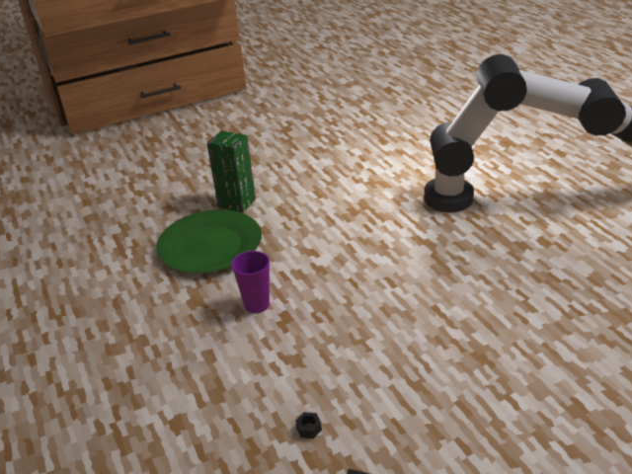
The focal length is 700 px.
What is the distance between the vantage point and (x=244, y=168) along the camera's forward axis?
1691mm

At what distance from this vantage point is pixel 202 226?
1.686 m

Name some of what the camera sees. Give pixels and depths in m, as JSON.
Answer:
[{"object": "cup", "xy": [253, 282], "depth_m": 1.373}, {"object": "box", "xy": [231, 171], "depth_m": 1.670}, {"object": "plate", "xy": [207, 240], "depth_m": 1.643}, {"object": "nut", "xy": [308, 420], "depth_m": 1.194}]

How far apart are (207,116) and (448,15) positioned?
1.171 meters

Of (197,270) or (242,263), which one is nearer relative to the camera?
(242,263)

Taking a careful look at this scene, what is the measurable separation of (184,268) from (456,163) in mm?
663

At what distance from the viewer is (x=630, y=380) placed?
4.040 feet

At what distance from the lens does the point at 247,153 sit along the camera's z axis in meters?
1.689

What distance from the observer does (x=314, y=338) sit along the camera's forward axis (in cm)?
136.5

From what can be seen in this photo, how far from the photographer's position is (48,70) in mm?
2102

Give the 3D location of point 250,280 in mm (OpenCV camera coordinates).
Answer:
(-129, 86, 1369)

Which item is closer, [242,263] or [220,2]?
[242,263]

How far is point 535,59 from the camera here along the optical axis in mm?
2382

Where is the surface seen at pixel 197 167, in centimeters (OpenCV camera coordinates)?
(-33.0, -19.3, 193.2)

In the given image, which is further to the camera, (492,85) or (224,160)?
(224,160)

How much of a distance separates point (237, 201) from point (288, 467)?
76.3 centimetres

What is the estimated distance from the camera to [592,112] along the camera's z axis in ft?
4.864

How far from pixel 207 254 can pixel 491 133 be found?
90.2 cm
